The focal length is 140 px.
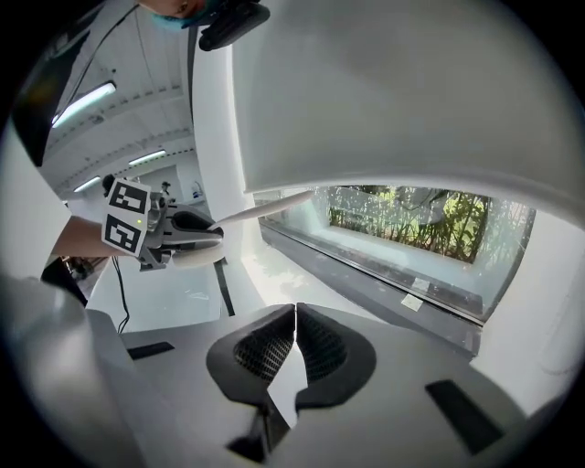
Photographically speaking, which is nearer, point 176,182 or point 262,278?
point 262,278

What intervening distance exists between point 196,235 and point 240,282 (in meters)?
0.357

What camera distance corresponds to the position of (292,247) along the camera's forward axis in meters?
0.642

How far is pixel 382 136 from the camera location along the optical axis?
10.8 cm

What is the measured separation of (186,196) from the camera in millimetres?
4197

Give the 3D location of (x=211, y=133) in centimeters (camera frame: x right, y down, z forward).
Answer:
(-34.7, -42.6, 46.1)

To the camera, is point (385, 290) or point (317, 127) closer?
point (317, 127)

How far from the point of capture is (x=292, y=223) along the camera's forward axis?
951mm

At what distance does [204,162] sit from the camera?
0.483 m

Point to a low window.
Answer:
(411, 220)

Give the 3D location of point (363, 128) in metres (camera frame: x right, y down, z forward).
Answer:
(0.077, -0.117, 0.121)

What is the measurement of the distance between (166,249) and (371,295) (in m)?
0.435

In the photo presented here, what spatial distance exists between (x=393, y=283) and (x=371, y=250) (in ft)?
0.643

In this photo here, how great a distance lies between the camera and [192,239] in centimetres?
18.8

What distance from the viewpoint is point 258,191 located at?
447 millimetres

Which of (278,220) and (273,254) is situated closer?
(273,254)

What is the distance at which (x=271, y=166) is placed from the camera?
32.6 centimetres

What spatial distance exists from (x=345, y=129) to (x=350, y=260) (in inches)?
16.03
